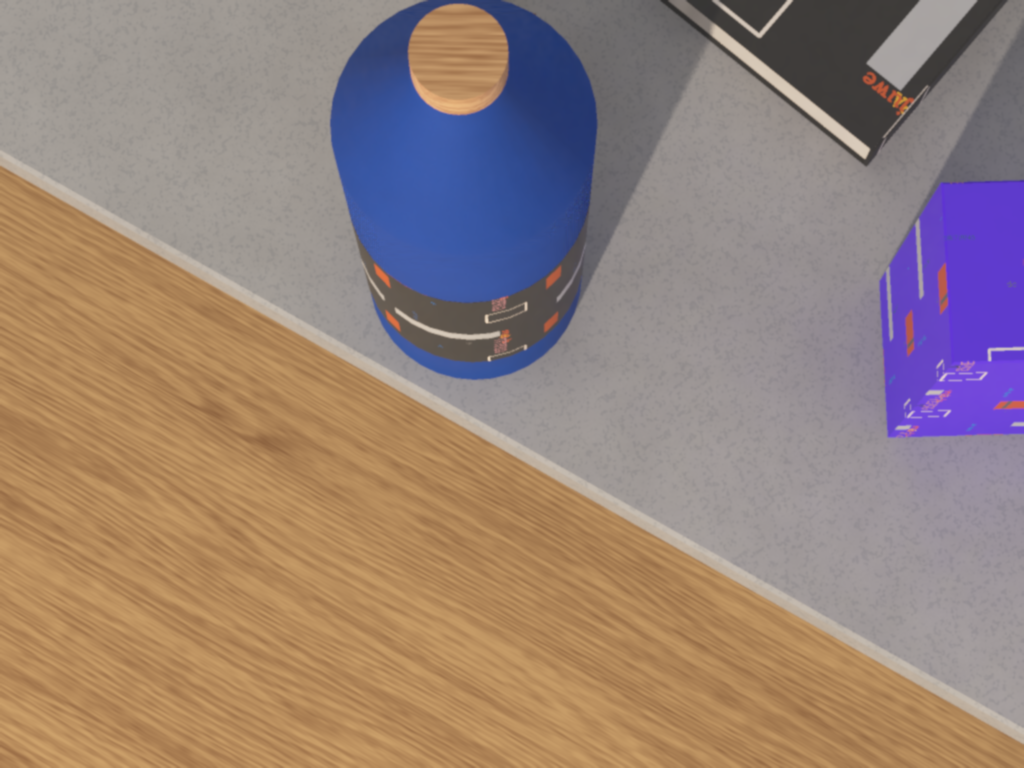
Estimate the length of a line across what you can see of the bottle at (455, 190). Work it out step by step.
Actual span ≈ 8.3 cm
Opposite edges: (343, 190), (590, 190)
Span in pixels = 590 - 343 = 247 px
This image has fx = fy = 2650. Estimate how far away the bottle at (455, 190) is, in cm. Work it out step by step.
Depth = focal length × actual span / span in pixels = 2650 × 8.3 / 247 = 89.0 cm
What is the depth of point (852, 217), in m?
1.105
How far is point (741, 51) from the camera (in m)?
1.106
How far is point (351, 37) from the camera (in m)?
1.119
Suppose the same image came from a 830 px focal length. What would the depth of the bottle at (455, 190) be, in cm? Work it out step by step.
Depth = focal length × actual span / span in pixels = 830 × 8.3 / 247 = 27.9 cm
